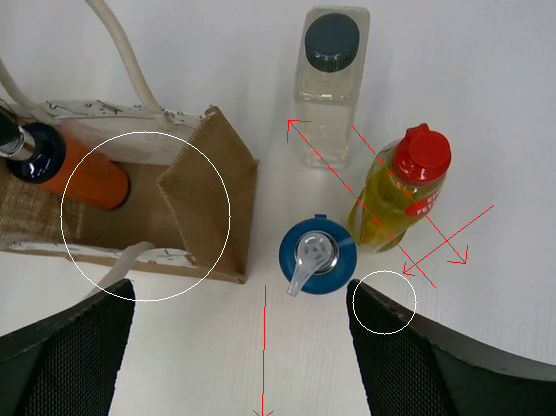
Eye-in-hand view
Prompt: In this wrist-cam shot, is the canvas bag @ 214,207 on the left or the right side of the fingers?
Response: Left.

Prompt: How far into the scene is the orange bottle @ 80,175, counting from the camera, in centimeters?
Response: About 36.5 cm.

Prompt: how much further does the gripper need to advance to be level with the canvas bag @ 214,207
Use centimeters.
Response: About 17.2 cm.

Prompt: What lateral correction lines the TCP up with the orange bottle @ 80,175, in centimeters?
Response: Left: 15.9 cm.

